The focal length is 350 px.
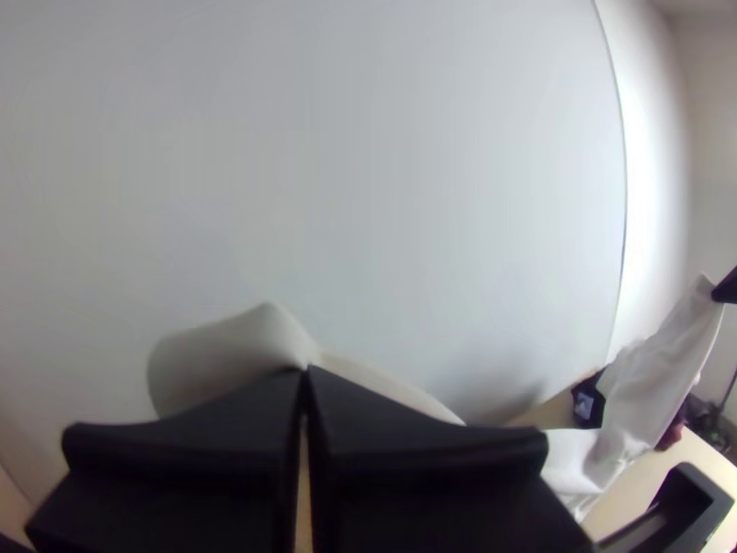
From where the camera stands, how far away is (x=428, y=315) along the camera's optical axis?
26.72 inches

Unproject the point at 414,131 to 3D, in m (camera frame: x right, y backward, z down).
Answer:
(0.085, -0.567, -0.245)

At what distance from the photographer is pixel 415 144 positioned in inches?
22.57

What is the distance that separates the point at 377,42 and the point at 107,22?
1.459 feet

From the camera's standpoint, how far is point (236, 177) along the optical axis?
48.3cm

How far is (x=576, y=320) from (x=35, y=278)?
4.159 ft

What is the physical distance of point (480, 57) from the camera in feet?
1.888

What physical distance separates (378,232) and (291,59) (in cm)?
31.7

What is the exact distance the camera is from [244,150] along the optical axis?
1.560 ft

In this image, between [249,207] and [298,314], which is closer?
[249,207]

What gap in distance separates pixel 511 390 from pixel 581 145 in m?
0.655

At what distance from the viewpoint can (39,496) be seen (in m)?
0.452

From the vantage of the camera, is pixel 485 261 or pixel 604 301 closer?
pixel 485 261

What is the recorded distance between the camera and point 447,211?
0.631m

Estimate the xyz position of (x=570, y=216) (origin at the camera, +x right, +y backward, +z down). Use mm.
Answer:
(513, -773, -147)

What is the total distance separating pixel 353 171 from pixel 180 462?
0.547 m

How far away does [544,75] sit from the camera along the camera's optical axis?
64.3cm

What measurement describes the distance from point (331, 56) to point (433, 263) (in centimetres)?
40.1

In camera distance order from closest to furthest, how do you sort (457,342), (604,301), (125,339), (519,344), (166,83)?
(166,83), (125,339), (457,342), (519,344), (604,301)

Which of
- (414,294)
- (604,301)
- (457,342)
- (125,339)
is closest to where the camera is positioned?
(125,339)

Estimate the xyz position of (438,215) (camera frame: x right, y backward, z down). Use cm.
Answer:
(12.9, -62.6, -10.9)

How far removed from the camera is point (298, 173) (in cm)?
51.6

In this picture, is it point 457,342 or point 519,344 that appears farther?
point 519,344
